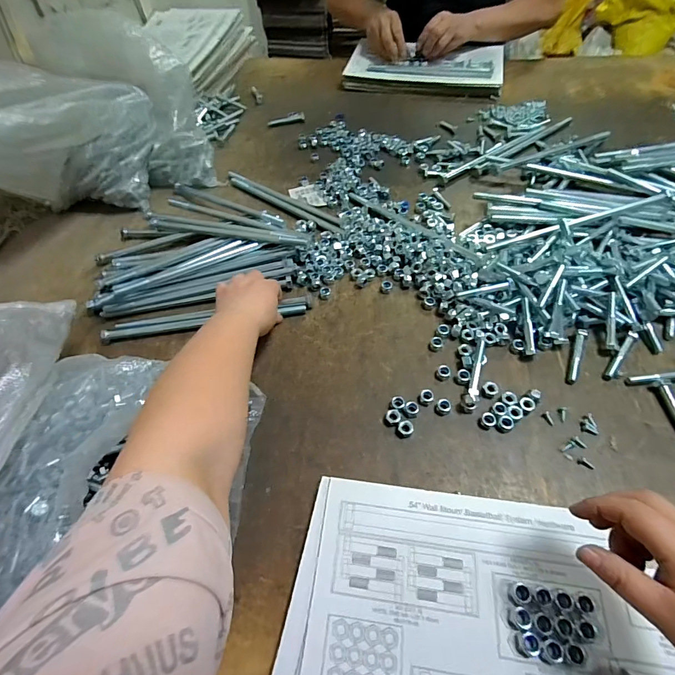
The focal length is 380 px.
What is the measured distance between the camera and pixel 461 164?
2.264 ft

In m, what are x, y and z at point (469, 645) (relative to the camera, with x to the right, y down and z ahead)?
(0.106, 0.245, 0.307)

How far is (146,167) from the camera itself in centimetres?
66.9

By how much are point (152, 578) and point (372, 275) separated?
0.45m

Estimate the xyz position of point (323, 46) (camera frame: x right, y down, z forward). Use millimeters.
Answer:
(-68, -1450, 1920)

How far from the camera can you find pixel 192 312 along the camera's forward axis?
0.55 metres

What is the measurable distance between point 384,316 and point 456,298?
0.10 metres

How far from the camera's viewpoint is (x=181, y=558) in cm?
19.0

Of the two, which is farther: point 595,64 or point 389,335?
point 595,64

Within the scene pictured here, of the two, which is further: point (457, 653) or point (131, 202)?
point (131, 202)

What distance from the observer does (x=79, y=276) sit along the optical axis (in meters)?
0.60

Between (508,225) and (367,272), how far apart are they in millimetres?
243

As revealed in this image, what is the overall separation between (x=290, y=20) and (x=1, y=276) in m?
1.89

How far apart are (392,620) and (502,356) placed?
0.30 metres

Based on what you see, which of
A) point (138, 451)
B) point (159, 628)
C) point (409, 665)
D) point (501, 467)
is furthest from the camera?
point (501, 467)

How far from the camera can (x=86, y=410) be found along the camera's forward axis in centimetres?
39.4

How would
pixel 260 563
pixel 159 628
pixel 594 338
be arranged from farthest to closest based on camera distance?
pixel 594 338 > pixel 260 563 > pixel 159 628

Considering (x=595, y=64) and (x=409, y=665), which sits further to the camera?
(x=595, y=64)

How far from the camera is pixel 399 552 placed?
345mm

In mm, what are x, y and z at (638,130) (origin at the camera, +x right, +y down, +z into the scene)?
(558, -384, 714)

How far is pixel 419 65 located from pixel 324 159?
0.39m

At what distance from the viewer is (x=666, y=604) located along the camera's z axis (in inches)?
8.72

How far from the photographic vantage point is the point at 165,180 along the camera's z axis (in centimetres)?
70.0
